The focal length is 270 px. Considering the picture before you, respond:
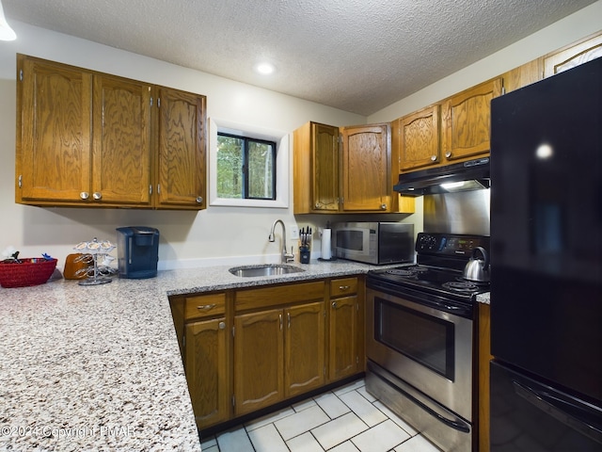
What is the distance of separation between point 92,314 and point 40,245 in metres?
1.07

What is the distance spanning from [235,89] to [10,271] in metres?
1.90

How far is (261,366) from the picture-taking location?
174 centimetres

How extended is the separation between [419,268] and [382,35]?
1671 mm

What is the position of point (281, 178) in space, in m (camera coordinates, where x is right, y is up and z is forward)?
(-0.18, 0.44, 2.53)

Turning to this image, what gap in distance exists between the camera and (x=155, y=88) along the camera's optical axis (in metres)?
1.73

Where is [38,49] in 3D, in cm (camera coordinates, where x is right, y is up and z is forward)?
(-162, 109, 168)

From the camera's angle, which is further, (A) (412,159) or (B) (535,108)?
(A) (412,159)

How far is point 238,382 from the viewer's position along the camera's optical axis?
1662 millimetres

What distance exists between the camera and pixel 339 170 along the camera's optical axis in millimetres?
2475

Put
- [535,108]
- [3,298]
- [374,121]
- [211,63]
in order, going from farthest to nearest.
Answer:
1. [374,121]
2. [211,63]
3. [3,298]
4. [535,108]

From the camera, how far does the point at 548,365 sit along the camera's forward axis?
100 centimetres

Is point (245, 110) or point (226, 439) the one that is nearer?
point (226, 439)

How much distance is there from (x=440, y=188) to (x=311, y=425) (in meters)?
1.89

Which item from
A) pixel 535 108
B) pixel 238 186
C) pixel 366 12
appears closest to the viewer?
pixel 535 108

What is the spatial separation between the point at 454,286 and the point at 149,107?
2130mm

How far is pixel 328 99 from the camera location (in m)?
2.65

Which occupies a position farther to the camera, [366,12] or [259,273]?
[259,273]

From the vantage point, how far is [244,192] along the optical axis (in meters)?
2.46

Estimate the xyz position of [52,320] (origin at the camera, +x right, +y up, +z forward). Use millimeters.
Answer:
(-881, -335, 967)

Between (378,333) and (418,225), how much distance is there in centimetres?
106

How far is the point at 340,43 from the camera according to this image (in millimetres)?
1813

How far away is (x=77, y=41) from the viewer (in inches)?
70.1
